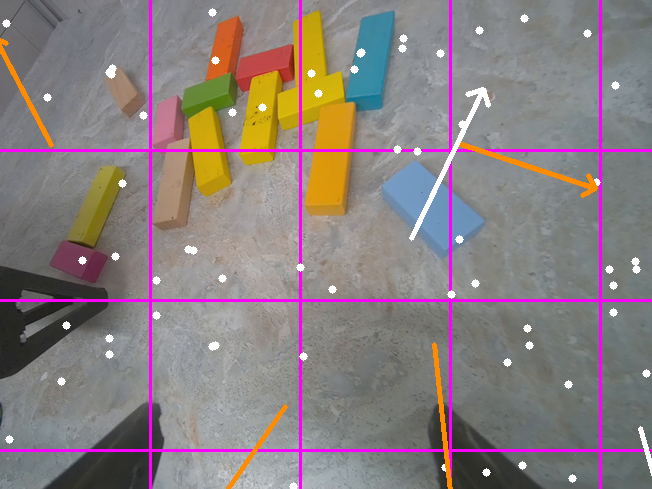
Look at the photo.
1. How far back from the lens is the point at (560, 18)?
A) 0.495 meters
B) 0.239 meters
B)
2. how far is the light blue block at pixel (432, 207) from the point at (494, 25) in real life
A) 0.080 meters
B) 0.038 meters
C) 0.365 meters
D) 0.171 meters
D)
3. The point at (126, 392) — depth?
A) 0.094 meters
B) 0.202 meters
B)
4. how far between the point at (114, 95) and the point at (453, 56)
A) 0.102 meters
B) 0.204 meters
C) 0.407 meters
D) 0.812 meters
C)
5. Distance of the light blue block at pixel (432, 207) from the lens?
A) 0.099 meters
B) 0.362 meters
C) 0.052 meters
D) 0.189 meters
D)
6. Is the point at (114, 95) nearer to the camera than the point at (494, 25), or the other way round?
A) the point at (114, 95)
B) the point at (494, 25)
B)
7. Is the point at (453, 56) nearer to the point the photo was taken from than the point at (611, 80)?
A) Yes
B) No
B)
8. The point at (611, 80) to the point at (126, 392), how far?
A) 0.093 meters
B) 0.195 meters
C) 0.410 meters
C)
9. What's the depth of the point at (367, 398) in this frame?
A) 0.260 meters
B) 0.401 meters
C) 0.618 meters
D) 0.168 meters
D)
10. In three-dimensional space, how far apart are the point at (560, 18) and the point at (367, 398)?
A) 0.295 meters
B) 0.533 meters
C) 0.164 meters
A)
